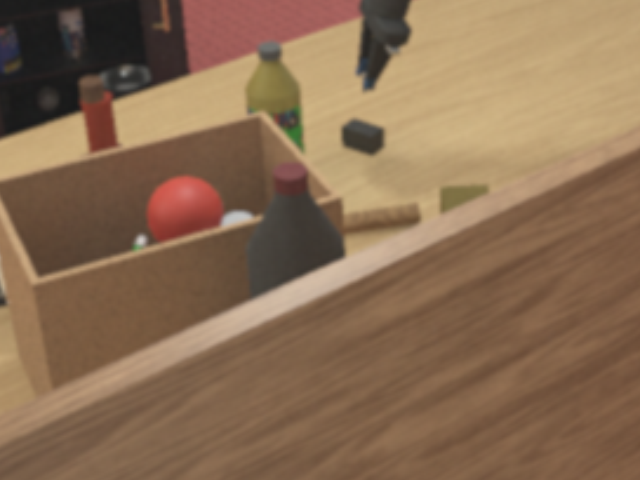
Pixel (245, 121) vs pixel (420, 52): is the first one nearer the camera?
A. Yes
B. No
Answer: A. Yes
How far into the scene is pixel (55, 380), counting from the camera?
A. 2.0 feet
B. 4.1 feet
Answer: B. 4.1 feet
Pixel (22, 354) from pixel (420, 52), distance?
A. 1.9 feet
B. 2.9 feet
Answer: B. 2.9 feet
What's the camera's distance to pixel (130, 177)?
A. 7.4 feet
B. 2.9 feet
C. 4.6 feet
D. 11.9 feet
Answer: C. 4.6 feet
Find the distance between pixel (130, 177) and pixel (55, 380).
A. 0.8 feet
B. 1.2 feet
C. 1.9 feet
D. 2.9 feet
Answer: A. 0.8 feet
How far does the camera sit from pixel (24, 147)?
A. 18.0 feet
B. 10.5 feet
C. 6.1 feet
Answer: C. 6.1 feet
